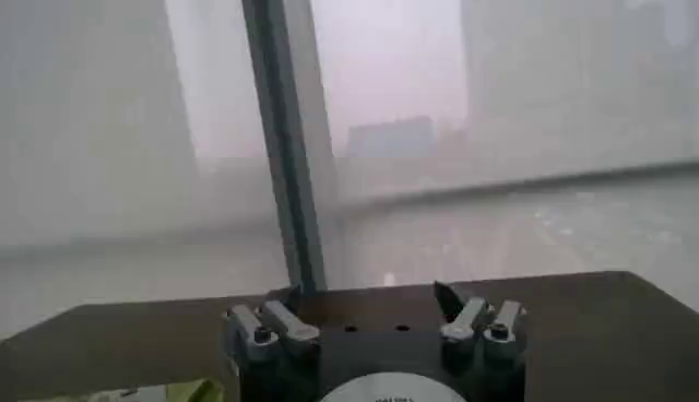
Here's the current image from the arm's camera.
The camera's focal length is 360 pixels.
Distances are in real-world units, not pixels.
straight-line distance the point at column 64, row 245 to the point at column 338, row 48: 95.3 cm
the point at column 21, row 262/the point at column 607, row 247 closer to camera: the point at column 607, row 247
which farther the point at column 198, row 177 or the point at column 660, row 196: the point at column 198, row 177
depth to the point at column 64, row 245: 102.0 cm
